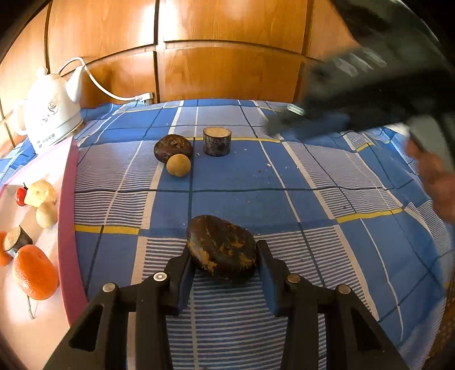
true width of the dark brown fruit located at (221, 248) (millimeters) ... 44
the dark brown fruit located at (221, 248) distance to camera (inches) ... 4
